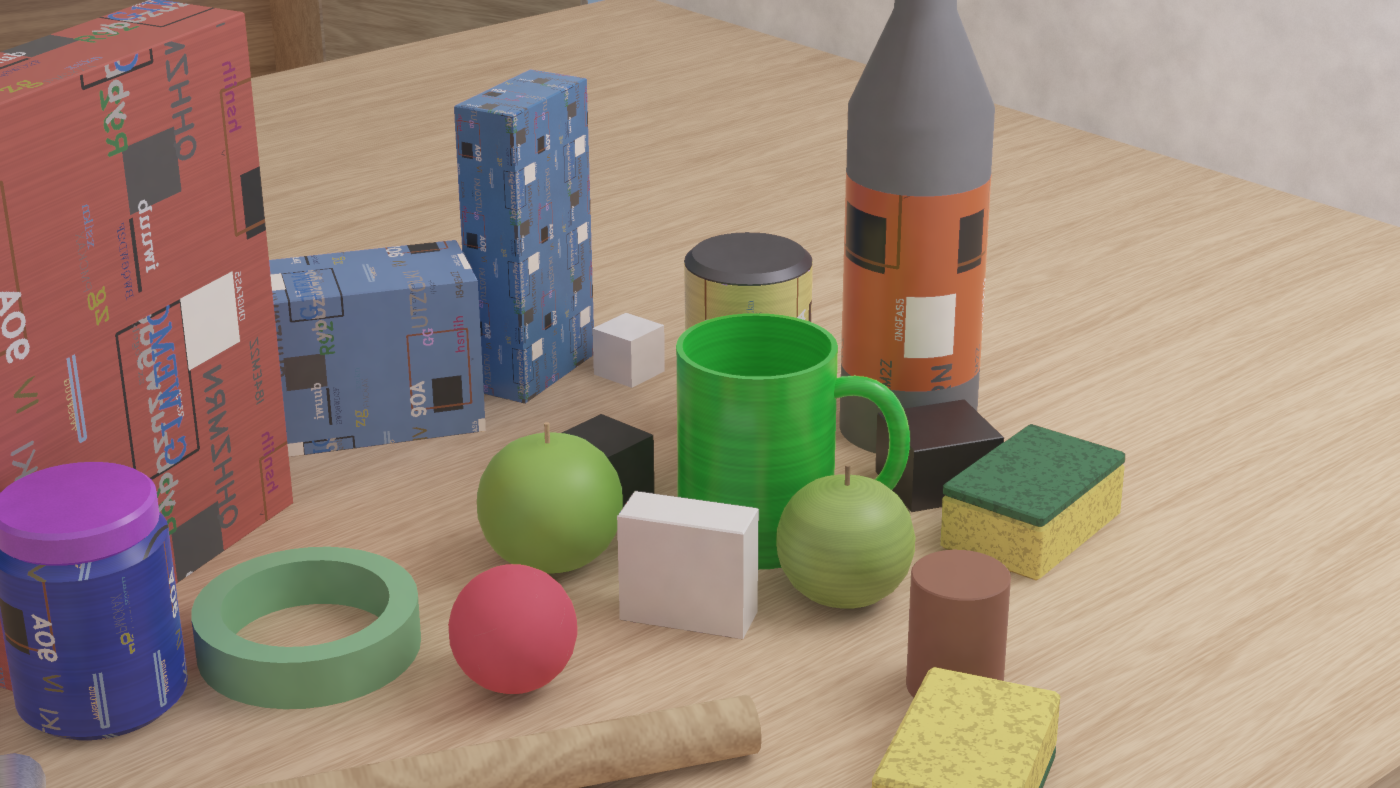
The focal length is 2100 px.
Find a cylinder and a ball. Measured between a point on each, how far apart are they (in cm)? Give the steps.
Cylinder: pixel (957, 616), depth ≈ 89.2 cm
Ball: pixel (512, 629), depth ≈ 89.6 cm
Difference across the image ≈ 19.0 cm
Depth difference = 89.6 − 89.2 = 0.4 cm
Total distance = √(difference across the image² + depth difference²) = √(19.0² + 0.4²) = 19.0 cm
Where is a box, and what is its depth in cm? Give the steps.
Position in the image: (688, 564)
Opposite edges: (618, 555), (757, 574)
Size in the image = √((757 − 618)² + (574 − 555)²) = 140 px
Physical size ≈ 6.5 cm
Depth = focal length × physical size ÷ size in the image = 2100 × 6.5 ÷ 140 = 97.5 cm
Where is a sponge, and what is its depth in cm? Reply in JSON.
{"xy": [1033, 499], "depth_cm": 101.4}
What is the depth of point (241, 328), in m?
1.022
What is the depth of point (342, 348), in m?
1.119
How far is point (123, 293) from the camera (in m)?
0.941
